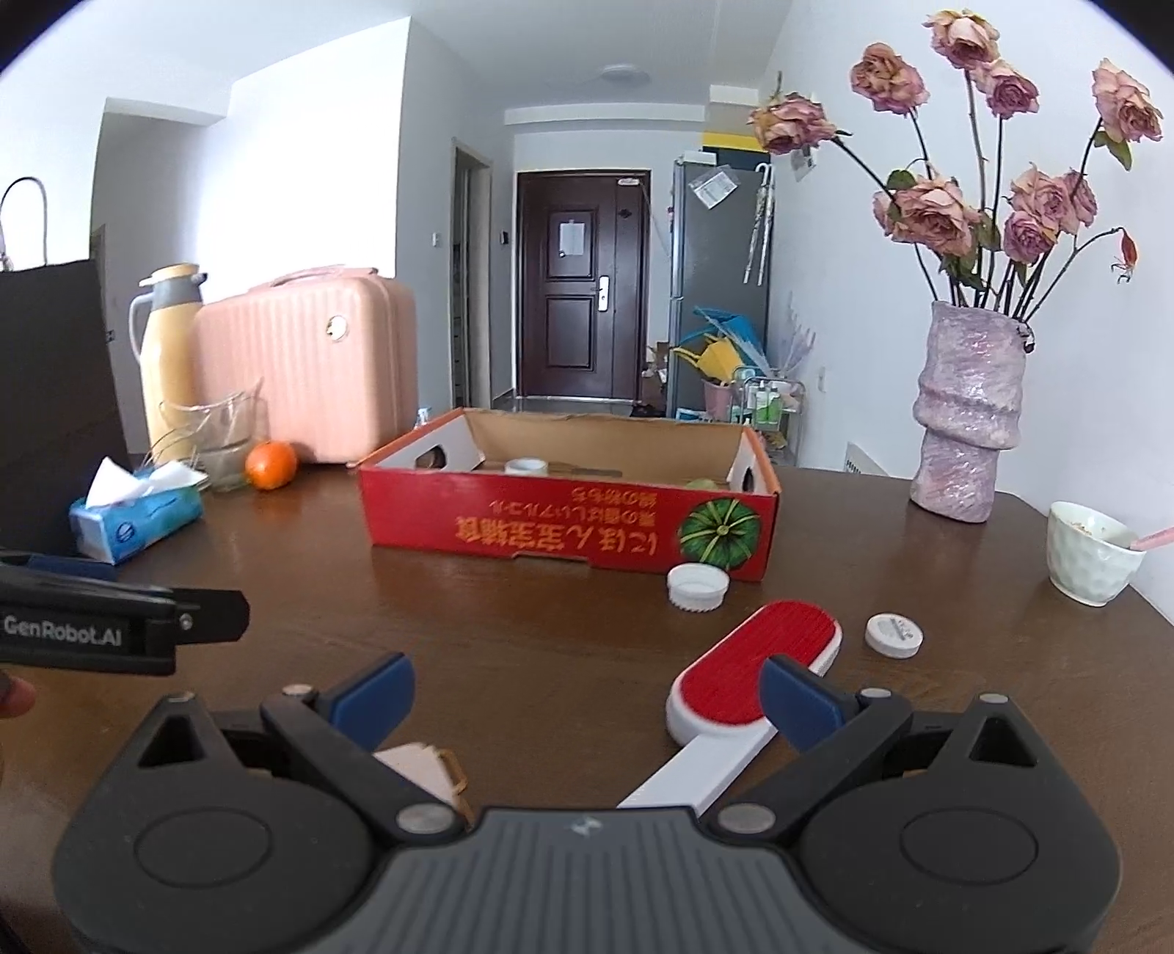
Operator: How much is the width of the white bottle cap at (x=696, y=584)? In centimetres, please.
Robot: About 4.1 centimetres.
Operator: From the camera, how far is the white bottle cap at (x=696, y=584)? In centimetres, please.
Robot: 36.0 centimetres or so.
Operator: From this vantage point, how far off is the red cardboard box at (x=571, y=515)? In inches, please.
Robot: Roughly 15.4 inches.
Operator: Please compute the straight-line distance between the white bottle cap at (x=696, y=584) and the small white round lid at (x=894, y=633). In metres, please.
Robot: Roughly 0.139 metres in a straight line.
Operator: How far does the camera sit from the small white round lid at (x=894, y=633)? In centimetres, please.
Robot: That's 31.3 centimetres.
